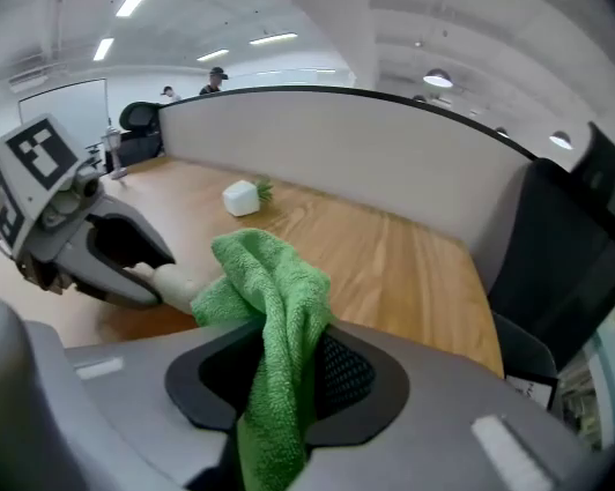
[request] Compute the depth of the surface at (409, 186) in camera coordinates.
[reply] 35.4 centimeters, roughly.
[request] Given 80 centimeters, is the surface at (265, 150) nearer the camera than that? Yes or no?
[reply] yes
[request] Depth to the surface at (295, 188), please.
[reply] Around 43.1 centimeters.
[request] is the surface at (278, 309) behind the surface at (395, 327) depth-wise
Yes or no?
[reply] no
[request] Say the depth of the surface at (342, 214).
[reply] It's roughly 35.6 centimeters from the lens.
[request] Estimate the real-world distance between the surface at (278, 309) and the surface at (409, 186).
[reply] It comes to 39.8 centimeters.
[request] The surface at (164, 262): less than 10 centimeters from camera? Yes or no?
[reply] no
